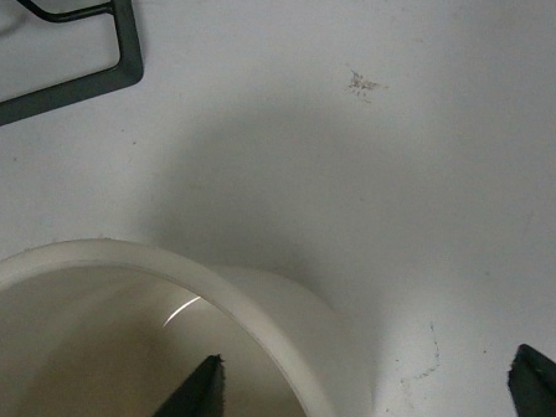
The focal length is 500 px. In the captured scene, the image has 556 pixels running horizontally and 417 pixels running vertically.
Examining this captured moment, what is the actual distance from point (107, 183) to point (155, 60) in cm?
5.0

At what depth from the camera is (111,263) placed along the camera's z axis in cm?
9.2

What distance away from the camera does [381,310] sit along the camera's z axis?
0.529 ft

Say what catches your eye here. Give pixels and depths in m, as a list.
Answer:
- cup (281, 331): 0.081 m

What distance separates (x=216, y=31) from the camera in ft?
0.618

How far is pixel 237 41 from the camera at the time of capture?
0.610 feet

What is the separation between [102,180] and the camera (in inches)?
7.57

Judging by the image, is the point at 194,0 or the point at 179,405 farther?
the point at 194,0

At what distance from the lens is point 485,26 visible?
0.541 ft

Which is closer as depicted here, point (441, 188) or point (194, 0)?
point (441, 188)

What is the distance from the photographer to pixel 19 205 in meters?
0.200

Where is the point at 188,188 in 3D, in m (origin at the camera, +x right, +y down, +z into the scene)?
(-0.033, -0.007, 0.184)

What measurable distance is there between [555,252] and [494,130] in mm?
44

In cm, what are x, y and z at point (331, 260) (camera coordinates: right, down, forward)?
(1.9, 1.8, 16.8)

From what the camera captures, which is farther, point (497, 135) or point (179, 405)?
point (497, 135)

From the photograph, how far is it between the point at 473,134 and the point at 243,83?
3.23 inches

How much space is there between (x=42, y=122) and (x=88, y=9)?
4.7cm

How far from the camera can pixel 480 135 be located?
0.161 meters
